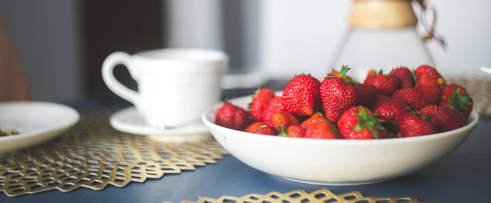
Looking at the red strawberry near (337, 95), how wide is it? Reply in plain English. Somewhere near 27 mm.
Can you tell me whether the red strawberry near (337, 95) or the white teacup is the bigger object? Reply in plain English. It's the white teacup.
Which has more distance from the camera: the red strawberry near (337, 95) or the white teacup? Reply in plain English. That would be the white teacup.
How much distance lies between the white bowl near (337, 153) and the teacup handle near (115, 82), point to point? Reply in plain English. Around 305 mm, point to point.
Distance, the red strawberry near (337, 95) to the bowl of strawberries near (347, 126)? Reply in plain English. It comes to 29 mm.
